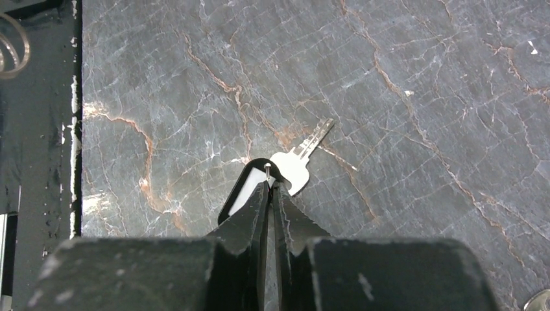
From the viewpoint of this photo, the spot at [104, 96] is 19 cm away.
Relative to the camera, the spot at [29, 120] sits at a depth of 20 cm.
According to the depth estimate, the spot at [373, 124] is 16 cm from the camera.
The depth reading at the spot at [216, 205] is 16 cm.
